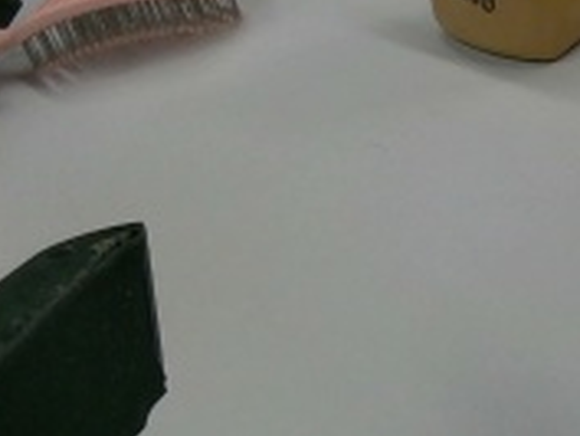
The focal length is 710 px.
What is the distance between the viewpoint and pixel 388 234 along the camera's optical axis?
0.238 metres

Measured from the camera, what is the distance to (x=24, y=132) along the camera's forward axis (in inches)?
14.79

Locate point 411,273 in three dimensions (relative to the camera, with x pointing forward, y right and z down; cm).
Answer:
(22.2, 3.8, 1.8)

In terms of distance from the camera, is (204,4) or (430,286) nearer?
(430,286)

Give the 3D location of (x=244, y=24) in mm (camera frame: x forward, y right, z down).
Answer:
(404, -23, -107)

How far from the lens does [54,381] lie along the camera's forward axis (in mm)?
75

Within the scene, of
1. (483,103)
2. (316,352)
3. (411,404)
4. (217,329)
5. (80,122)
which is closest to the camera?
(411,404)

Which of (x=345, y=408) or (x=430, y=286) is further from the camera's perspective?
(x=430, y=286)

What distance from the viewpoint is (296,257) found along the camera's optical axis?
0.245 metres

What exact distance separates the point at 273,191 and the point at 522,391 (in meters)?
0.131

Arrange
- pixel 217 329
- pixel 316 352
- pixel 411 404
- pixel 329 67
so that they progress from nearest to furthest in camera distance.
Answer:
pixel 411 404 → pixel 316 352 → pixel 217 329 → pixel 329 67

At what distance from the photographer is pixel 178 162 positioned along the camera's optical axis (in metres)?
0.314

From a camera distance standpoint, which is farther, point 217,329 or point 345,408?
point 217,329

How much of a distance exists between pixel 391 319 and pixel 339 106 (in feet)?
0.416

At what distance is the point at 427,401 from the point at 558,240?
67 millimetres

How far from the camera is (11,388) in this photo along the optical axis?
69 millimetres

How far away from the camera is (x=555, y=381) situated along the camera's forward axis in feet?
0.577

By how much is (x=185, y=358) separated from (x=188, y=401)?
0.054 ft

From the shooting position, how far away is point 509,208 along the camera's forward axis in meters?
0.229

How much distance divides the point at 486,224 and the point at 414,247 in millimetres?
25

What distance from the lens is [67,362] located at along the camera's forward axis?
3.01 inches

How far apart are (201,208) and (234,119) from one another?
59mm

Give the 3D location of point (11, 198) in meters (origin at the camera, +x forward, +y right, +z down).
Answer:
(0.332, -0.115, -0.009)
